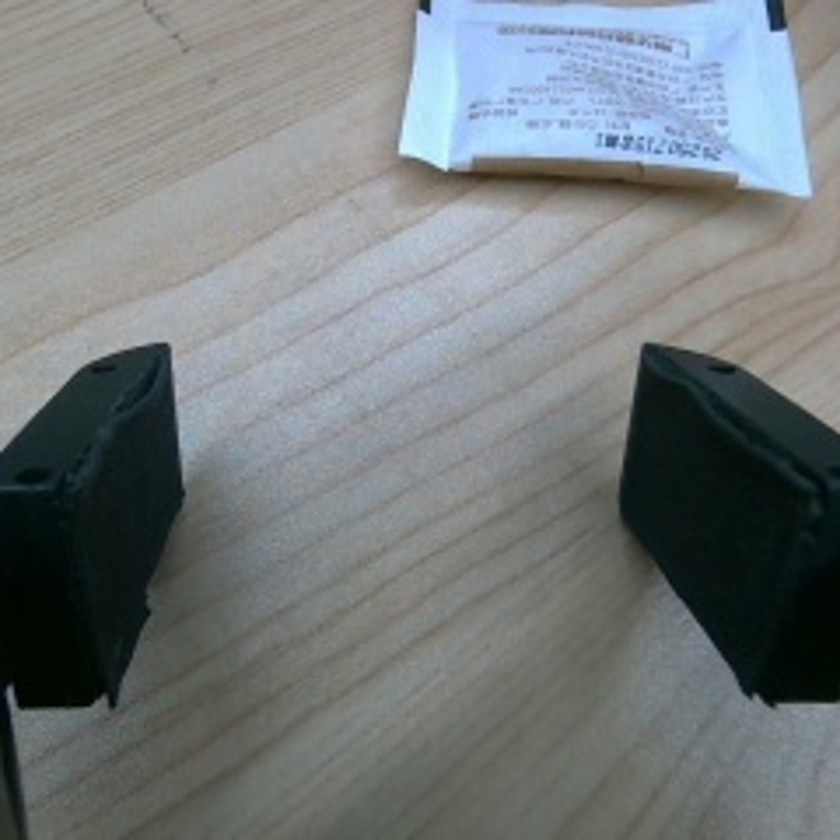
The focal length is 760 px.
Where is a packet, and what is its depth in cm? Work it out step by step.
Location: (600, 85)
Opposite edges: (412, 69), (800, 100)
Size in pixels = √((800 - 412)² + (100 - 69)²) = 389 px
Real size ≈ 6.7 cm
Depth = focal length · real size / size in pixels = 760 · 6.7 / 389 = 13.1 cm
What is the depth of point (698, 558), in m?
0.078
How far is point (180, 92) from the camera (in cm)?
13.8
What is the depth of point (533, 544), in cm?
10.2
